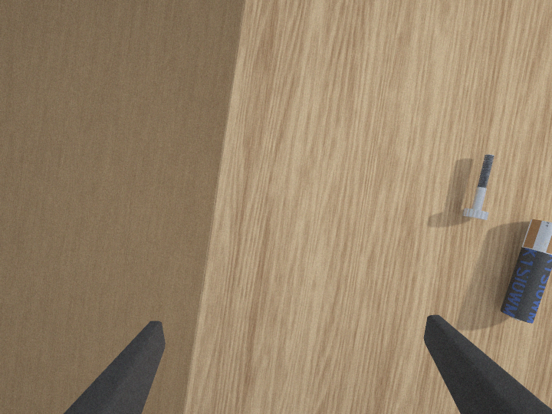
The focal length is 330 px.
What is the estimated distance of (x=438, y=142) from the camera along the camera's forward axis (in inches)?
9.02

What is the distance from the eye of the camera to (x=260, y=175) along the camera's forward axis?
238 mm

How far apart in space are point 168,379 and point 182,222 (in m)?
0.556

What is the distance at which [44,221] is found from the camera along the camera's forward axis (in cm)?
119.0

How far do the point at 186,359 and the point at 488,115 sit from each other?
1206 mm

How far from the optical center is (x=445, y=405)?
0.766 feet

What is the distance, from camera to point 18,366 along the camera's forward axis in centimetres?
121.1

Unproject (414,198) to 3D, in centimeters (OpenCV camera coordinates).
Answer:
(9.6, -0.6, 23.1)

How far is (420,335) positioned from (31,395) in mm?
1512

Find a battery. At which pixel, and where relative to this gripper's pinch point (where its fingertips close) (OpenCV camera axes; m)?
(530, 273), offset (0.155, 0.001, 0.101)

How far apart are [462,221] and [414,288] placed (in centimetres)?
5.7

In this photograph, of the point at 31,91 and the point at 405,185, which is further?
the point at 31,91

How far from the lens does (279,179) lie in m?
0.237

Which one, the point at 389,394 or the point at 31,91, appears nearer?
the point at 389,394

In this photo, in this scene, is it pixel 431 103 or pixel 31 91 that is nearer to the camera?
pixel 431 103

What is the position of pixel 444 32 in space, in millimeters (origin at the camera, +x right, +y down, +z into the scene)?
(115, -119, 227)

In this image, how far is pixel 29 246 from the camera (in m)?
1.196

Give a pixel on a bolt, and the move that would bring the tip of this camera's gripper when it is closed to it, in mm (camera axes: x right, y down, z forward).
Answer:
[481,191], offset (128, -51, 108)

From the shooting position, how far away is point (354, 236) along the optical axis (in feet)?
0.769
